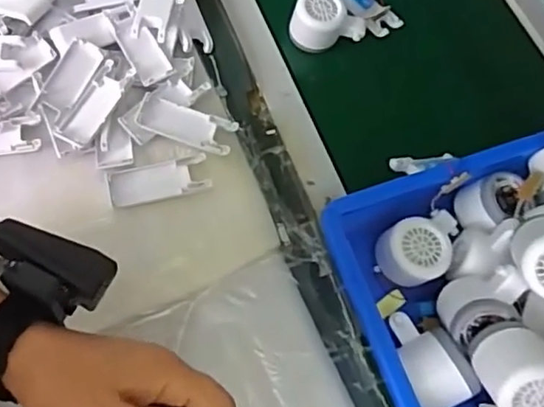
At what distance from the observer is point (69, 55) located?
584 millimetres

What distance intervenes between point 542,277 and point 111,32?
1.531 ft

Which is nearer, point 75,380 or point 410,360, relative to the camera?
point 75,380

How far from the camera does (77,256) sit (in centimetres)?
32.8

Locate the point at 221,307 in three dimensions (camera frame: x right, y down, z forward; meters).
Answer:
(-0.050, 0.098, 0.573)

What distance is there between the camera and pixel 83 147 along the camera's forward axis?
1.916 feet

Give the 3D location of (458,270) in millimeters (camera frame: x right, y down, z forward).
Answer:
(167, 58, 576)

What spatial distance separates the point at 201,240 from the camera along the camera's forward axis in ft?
1.907

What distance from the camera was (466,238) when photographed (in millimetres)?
603

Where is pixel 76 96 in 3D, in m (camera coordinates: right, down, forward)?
(-0.206, -0.113, 0.584)

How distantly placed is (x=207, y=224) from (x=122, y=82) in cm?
17.5

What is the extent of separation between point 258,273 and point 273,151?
0.136 meters

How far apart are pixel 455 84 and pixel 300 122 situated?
0.260 meters

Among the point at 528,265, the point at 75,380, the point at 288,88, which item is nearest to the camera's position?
the point at 75,380

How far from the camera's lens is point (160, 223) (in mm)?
580

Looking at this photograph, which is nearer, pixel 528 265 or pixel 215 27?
pixel 528 265

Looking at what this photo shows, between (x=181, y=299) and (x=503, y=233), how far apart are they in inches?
11.94

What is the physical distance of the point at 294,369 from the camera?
570mm

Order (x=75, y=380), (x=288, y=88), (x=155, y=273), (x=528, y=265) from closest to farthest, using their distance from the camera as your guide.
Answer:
(x=75, y=380), (x=528, y=265), (x=155, y=273), (x=288, y=88)

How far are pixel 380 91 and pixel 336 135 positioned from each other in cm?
8.6

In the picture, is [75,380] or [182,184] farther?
[182,184]

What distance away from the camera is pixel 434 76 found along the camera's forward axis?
800mm

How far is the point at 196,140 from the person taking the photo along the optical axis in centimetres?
60.4
